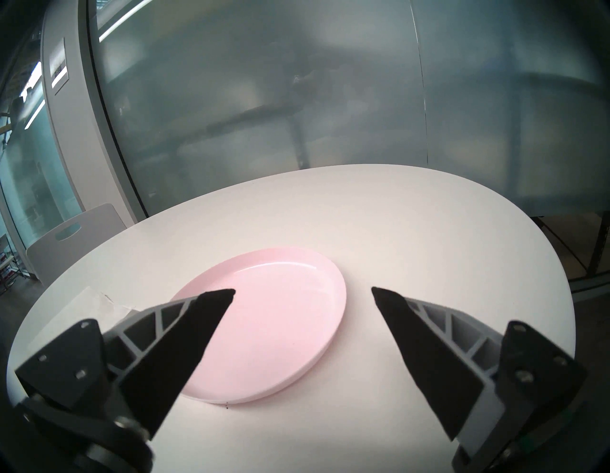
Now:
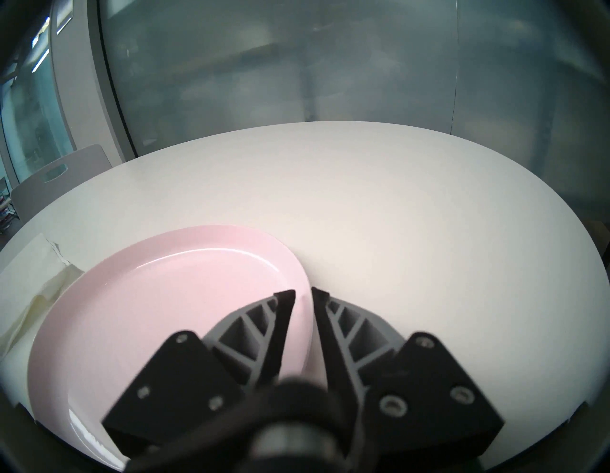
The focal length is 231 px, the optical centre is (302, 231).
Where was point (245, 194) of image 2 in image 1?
[264, 238]
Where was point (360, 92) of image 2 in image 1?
[343, 134]
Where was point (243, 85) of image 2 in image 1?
[241, 140]
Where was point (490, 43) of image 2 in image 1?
[453, 71]
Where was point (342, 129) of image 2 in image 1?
[332, 170]
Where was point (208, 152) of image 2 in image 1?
[220, 204]
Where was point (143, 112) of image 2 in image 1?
[149, 169]
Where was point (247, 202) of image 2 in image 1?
[268, 244]
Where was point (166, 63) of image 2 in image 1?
[167, 124]
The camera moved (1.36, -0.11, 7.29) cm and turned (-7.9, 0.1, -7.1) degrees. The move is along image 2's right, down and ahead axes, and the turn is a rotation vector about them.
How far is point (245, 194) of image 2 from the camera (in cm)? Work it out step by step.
Same point in image 1: (264, 238)
Lens distortion: small
Without the rotation = (264, 238) rotated by (7.9, -0.1, 7.1) degrees = (265, 201)
Parallax in x = 265 - 245 = 20 px
Pixels from centre = 265 - 302 = -37 px
Depth = (focal length * move right - pixels from centre * move ahead) / parallax = (231 * 1.36 - (-37) * 7.29) / 20 = (314.16 - (-269.73)) / 20 = 583.89 / 20 = 29.2 cm
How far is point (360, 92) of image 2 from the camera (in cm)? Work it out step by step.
Same point in image 1: (343, 134)
Lens distortion: too large to triangulate
Depth by eye: about 64.9 cm
